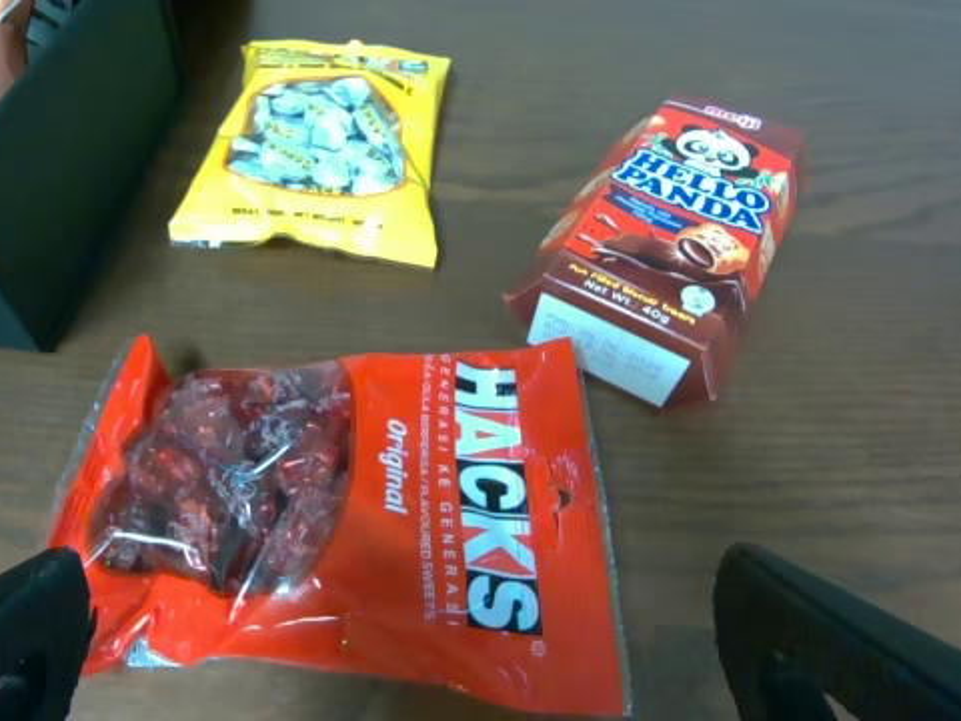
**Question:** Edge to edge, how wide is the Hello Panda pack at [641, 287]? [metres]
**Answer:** Around 0.076 m, I'd say.

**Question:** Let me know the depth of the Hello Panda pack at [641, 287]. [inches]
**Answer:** 8.7 in from the camera.

